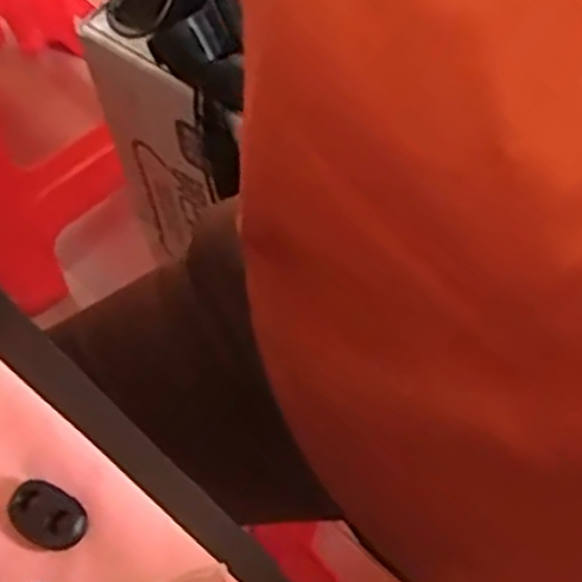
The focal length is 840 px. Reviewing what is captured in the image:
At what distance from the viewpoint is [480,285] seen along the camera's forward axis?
236 mm

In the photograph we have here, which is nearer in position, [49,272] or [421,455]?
[421,455]

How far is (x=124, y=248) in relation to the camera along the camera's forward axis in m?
1.169

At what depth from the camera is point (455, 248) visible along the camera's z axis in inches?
9.27

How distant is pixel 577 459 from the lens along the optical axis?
243 mm

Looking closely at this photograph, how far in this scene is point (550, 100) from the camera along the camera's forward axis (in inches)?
7.72

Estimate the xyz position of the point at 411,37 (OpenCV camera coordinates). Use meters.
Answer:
(0.029, -0.060, 0.213)

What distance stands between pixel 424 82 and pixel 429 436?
13.3cm

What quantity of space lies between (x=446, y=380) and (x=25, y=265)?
0.865 m

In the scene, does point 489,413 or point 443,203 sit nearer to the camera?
point 443,203

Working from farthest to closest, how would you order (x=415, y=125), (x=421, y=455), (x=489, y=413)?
(x=421, y=455), (x=489, y=413), (x=415, y=125)

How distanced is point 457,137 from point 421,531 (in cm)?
18.4

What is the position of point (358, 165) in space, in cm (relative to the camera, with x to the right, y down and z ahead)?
(1.9, -3.5, 24.9)

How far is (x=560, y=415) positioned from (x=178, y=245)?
0.702 metres

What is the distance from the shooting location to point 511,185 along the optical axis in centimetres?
21.0

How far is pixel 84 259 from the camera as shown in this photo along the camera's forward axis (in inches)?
46.64

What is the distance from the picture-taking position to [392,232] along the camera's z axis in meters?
0.252

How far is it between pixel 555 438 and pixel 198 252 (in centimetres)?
27.3

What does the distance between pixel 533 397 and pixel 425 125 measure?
8.5 cm

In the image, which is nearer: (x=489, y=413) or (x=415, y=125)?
(x=415, y=125)

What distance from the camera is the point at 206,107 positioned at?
69.1 cm

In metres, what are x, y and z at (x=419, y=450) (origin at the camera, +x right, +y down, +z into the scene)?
(0.048, 0.060, 0.308)

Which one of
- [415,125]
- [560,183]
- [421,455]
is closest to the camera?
[560,183]
